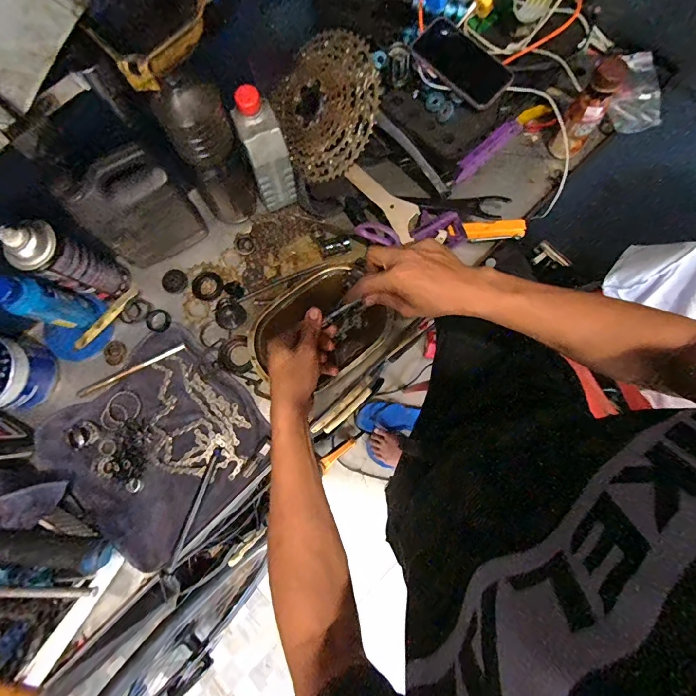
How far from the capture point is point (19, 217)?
44.1 centimetres

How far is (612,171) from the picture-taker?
0.76 m

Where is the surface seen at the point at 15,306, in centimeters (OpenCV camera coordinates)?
(-41.5, -5.1, 48.5)

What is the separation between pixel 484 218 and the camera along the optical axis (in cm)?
58.8

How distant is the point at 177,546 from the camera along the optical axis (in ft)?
1.73

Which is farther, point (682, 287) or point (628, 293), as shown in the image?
point (628, 293)

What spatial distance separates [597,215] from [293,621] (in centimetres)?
98.0

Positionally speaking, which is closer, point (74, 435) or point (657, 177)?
point (74, 435)

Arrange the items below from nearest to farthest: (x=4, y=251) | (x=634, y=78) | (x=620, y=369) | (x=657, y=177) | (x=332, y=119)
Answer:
1. (x=620, y=369)
2. (x=4, y=251)
3. (x=332, y=119)
4. (x=634, y=78)
5. (x=657, y=177)

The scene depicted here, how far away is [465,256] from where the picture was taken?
2.123 feet

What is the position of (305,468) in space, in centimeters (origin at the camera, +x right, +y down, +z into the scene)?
(-4.6, 13.2, 42.3)

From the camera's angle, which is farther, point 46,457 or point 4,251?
point 46,457

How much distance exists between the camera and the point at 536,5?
0.60m

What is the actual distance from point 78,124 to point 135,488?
18.15 inches

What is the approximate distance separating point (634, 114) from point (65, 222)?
0.85 metres

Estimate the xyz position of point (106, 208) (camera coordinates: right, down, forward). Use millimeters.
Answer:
(-297, -171, 477)

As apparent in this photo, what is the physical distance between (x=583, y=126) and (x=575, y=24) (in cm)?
16.7

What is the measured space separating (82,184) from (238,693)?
1535 mm

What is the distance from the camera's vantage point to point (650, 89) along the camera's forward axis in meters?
0.62

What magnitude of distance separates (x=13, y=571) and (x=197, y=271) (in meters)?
0.44

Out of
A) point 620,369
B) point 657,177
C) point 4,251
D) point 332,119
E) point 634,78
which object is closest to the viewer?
point 620,369

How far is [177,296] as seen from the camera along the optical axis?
0.61m

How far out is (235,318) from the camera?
0.60 m
